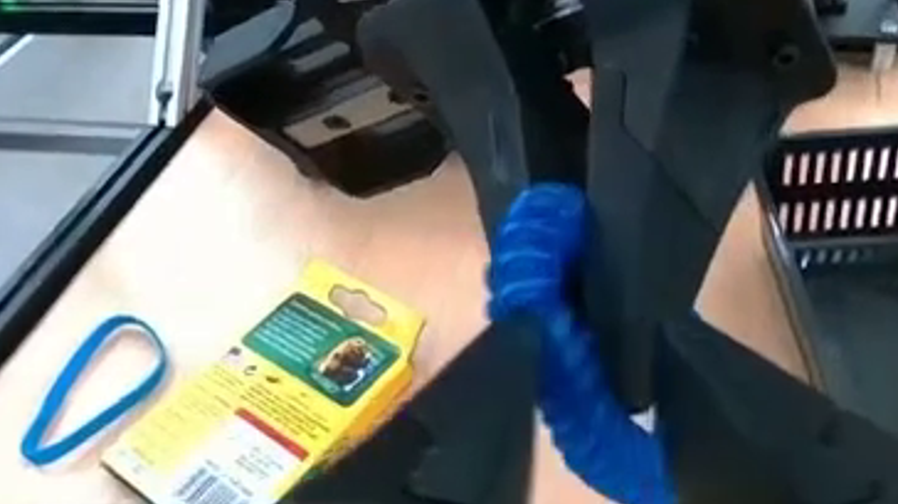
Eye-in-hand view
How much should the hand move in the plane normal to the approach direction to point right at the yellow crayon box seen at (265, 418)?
Left: 4.3 in and down: 4.9 in

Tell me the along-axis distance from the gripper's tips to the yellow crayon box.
6.2 in

